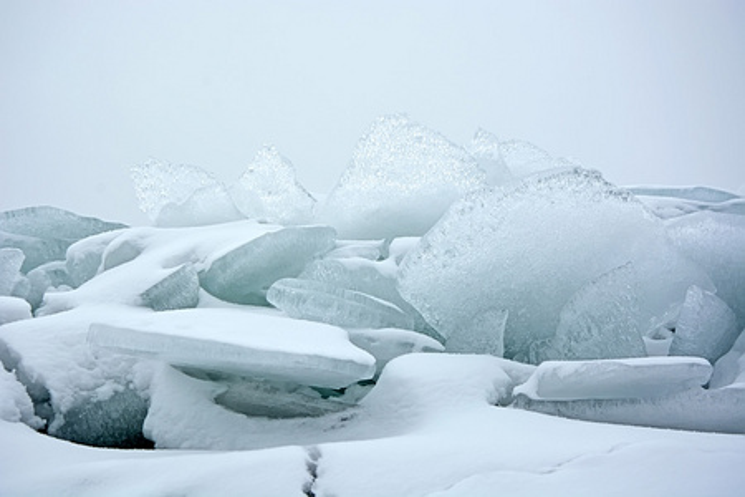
Find the depth of the jagged ice shard at (538, 255). (in m) Tell me briefly. 3.60 meters.
